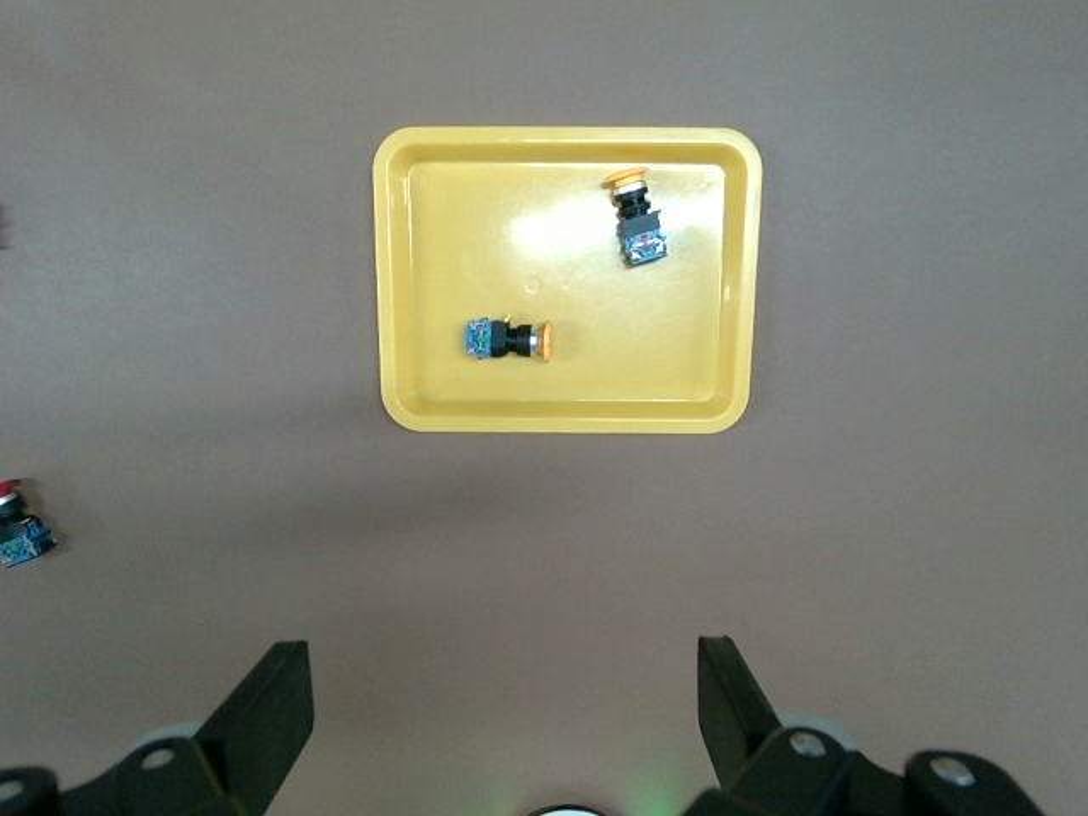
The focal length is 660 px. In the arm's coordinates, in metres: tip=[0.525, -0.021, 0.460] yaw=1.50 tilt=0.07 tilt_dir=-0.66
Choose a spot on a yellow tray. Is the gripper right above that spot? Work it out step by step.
Yellow tray: pixel (561, 417)
Going straight down, the gripper lands at: (550, 389)
Gap right in the picture ≈ 0.012 m
Gap up in the picture ≈ -0.022 m
Picture right, in the arm's axes = (cos(yaw), sin(yaw)) = (cos(1.50), sin(1.50)) = (0.071, 0.997)
Picture up, in the arm's axes = (-sin(yaw), cos(yaw)) = (-0.997, 0.071)
Move = gap right · picture right + gap up · picture up = 0.012 · (0.071, 0.997) + (-0.022) · (-0.997, 0.071) = (0.023, 0.010) m
Goal = tip + move = (0.525, -0.021) + (0.023, 0.010) = (0.548, -0.011) m
Length of the move = √(0.023² + 0.010²) = 0.025 m
Lined up (within 0.02 m)? 0.025 ≥ 0.02, so no
